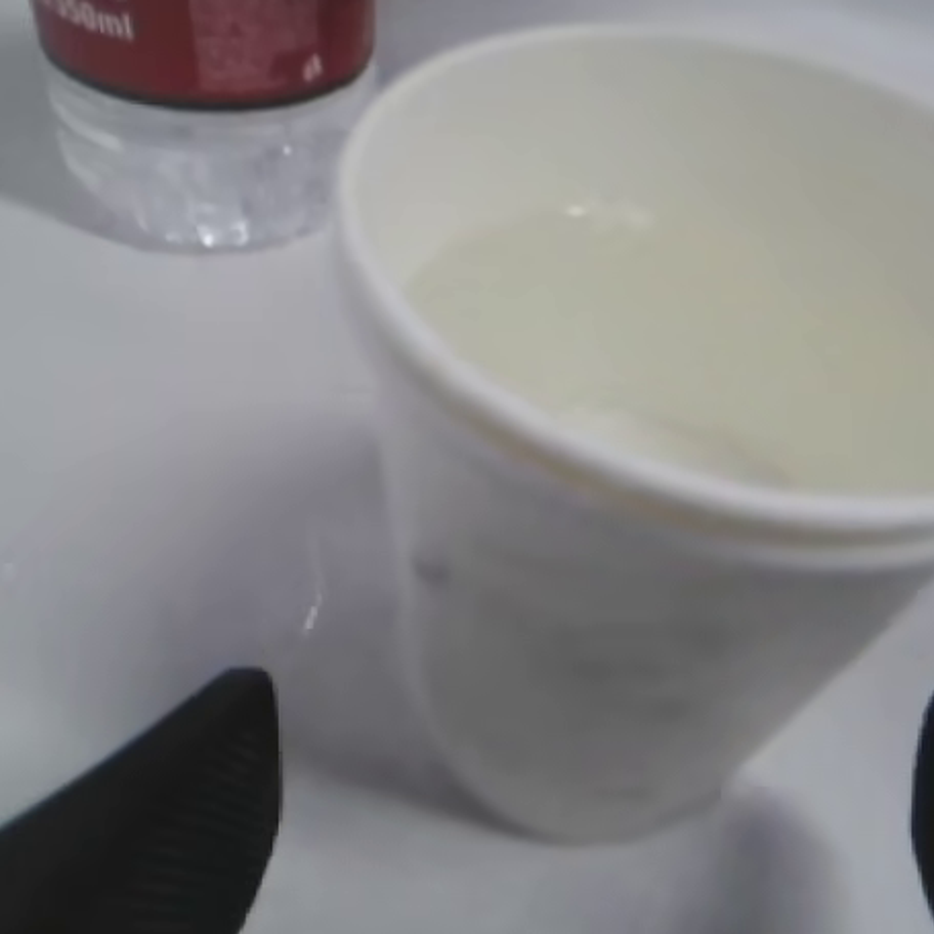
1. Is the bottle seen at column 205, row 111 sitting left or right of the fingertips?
I'm going with left.
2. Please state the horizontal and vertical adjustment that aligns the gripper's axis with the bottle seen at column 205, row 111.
Go 3.0 inches to the left and 2.7 inches up.
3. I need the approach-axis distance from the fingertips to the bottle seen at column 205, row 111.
I'd say 4.1 inches.
